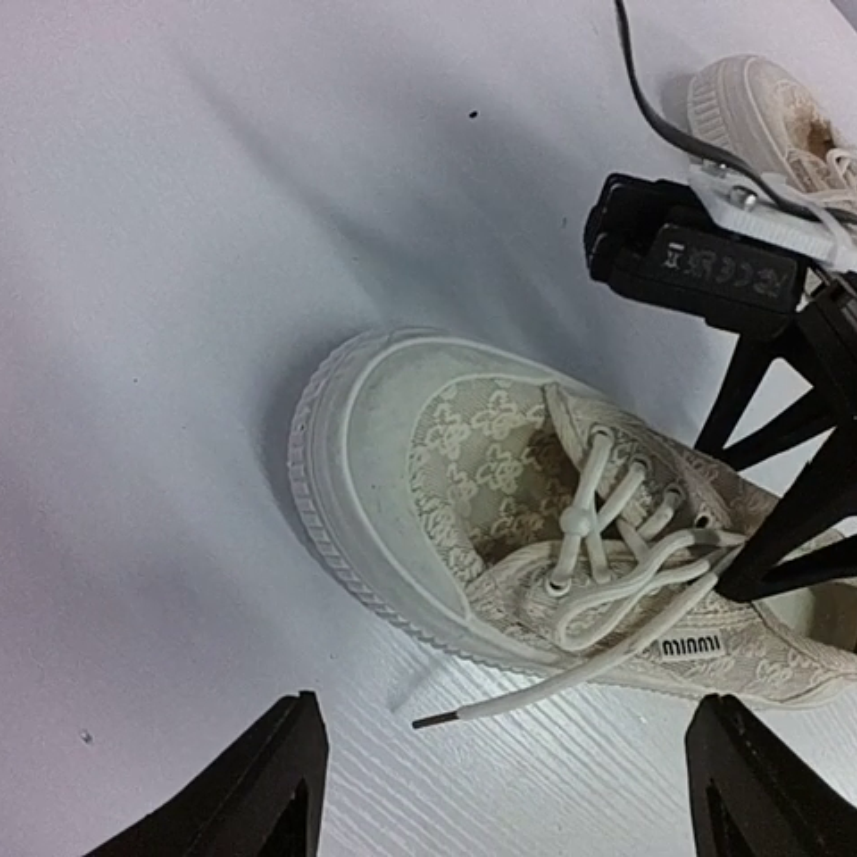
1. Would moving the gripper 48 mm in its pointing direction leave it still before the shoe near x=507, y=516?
yep
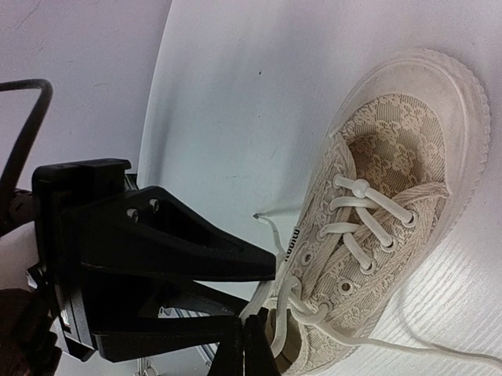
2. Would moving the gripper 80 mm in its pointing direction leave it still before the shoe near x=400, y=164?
nope
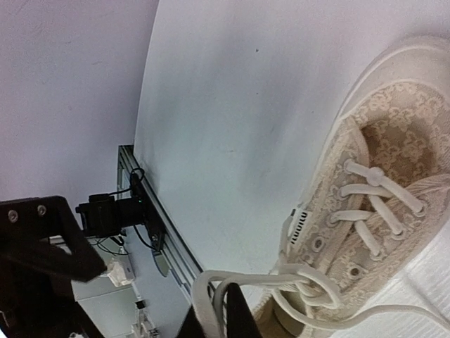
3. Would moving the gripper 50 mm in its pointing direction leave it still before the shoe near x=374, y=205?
nope
